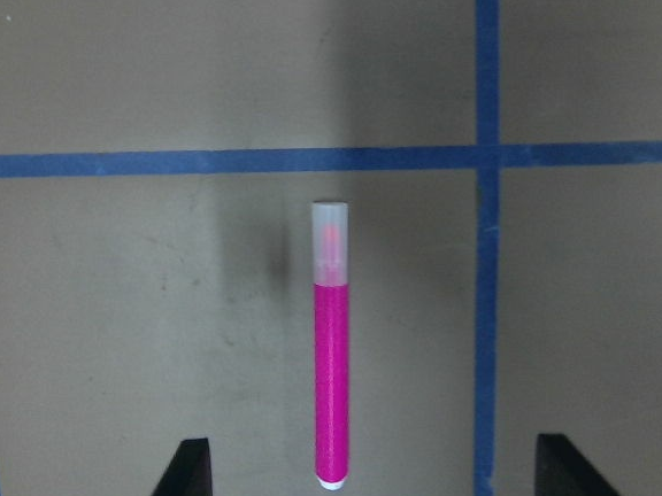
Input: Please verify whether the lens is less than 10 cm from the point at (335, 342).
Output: no
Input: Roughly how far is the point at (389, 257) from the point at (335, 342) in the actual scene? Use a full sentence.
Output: The Euclidean distance from the point at (389, 257) to the point at (335, 342) measures 4.6 cm.
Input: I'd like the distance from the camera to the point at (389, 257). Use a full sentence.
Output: Along the camera's viewing axis, the point at (389, 257) is 24.2 cm out.
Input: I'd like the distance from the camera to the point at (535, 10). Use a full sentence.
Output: The estimated depth of the point at (535, 10) from the camera is 22.5 cm.
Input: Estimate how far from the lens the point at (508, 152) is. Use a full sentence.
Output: The depth of the point at (508, 152) is 23.4 cm.
